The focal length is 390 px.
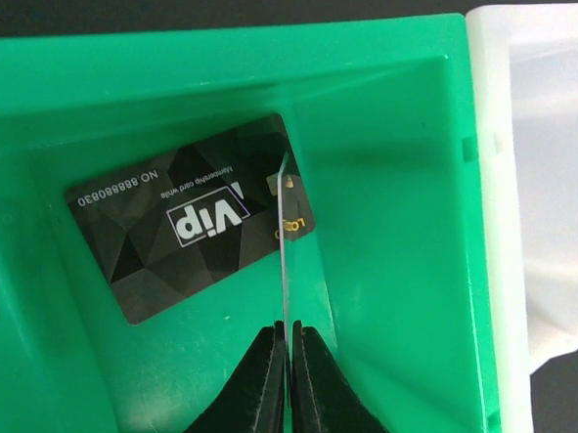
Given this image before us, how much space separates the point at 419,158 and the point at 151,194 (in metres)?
0.092

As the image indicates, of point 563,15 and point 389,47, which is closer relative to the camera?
point 389,47

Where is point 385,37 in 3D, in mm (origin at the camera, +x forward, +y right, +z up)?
(86, 22, 41)

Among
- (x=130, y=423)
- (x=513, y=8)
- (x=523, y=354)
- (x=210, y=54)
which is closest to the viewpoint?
(x=210, y=54)

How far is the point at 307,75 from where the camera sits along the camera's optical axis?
0.259 ft

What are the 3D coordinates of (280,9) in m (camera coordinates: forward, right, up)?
(0.160, -0.004, 0.087)

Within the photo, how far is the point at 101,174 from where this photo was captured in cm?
13.0

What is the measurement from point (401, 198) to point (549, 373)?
10.72 inches

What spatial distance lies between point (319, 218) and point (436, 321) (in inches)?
2.56

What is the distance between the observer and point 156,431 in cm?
14.9

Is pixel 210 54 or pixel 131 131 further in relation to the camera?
pixel 131 131

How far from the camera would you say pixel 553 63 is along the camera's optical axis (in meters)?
0.179

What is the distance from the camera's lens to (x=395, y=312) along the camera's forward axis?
14.5cm

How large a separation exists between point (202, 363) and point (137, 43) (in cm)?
12.8

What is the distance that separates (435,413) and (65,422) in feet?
0.411

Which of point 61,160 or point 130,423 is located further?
point 130,423

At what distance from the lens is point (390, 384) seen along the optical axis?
0.526 feet

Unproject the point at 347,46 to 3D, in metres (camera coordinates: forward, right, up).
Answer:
(0.082, 0.013, 0.036)

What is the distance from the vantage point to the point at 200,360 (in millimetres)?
155

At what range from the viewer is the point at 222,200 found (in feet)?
0.493

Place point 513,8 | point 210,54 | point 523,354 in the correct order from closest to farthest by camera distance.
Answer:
point 210,54 → point 513,8 → point 523,354

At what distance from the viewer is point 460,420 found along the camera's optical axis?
130 mm

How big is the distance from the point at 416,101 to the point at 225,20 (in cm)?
8.6
